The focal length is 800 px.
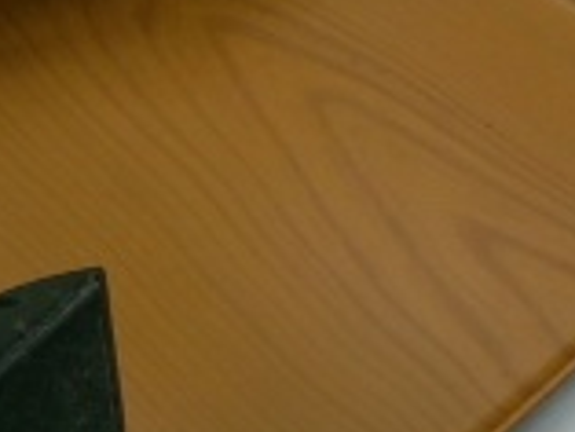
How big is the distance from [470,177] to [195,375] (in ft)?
0.355

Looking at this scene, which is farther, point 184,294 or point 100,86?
point 100,86

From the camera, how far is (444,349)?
8.71 inches

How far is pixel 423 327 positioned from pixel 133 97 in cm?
14.3

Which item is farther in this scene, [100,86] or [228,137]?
[100,86]

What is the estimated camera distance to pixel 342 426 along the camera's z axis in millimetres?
211

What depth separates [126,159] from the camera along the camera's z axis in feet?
0.935

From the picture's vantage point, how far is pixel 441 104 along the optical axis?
0.935 ft

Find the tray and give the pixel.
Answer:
(265, 206)

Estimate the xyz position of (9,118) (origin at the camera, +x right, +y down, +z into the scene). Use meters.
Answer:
(-0.096, -0.034, 0.306)

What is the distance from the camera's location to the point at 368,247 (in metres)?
0.248

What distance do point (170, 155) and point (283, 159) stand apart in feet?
0.127

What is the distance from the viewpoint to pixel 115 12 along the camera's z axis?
1.113 ft

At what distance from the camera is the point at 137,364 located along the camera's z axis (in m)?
0.232

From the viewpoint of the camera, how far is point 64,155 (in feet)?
0.951

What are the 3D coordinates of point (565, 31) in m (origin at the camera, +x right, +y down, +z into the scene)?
(0.110, -0.074, 0.304)

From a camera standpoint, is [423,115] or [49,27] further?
[49,27]

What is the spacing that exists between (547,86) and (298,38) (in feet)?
0.321
